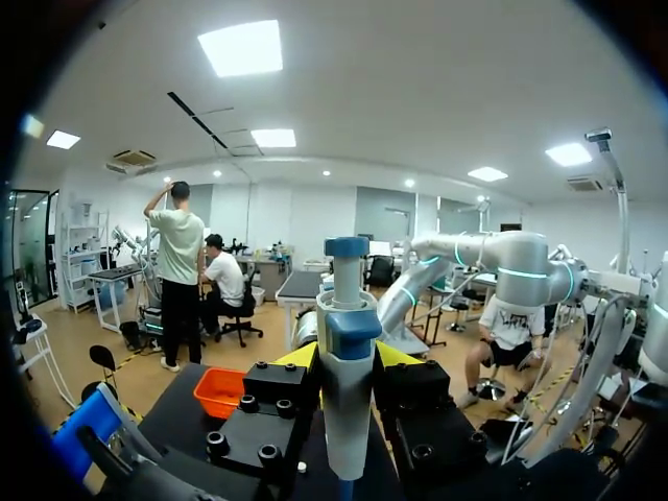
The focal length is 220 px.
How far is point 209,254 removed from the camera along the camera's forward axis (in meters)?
2.070

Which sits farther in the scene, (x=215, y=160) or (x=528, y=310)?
(x=215, y=160)

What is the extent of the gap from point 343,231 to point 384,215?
1.144 m

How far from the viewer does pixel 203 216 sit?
4.772 meters

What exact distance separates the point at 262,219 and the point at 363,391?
539.2 cm

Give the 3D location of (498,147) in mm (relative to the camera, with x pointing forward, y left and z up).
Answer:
(2210, -2114, 1568)

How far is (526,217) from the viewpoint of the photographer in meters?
4.690

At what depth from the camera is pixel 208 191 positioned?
15.472 feet

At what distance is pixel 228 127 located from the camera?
7.199 ft

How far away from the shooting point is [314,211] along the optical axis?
5205mm

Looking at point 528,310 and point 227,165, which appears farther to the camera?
point 227,165

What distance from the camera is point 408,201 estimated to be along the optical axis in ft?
18.511

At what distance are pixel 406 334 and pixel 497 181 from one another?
12.073ft

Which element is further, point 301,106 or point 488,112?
point 301,106

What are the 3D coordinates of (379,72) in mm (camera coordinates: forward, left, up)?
(1323, -286, 1568)

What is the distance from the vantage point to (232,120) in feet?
6.670

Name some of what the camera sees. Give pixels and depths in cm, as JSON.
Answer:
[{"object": "pipette", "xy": [348, 365], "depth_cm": 8.4}]

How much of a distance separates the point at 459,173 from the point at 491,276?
2075 mm
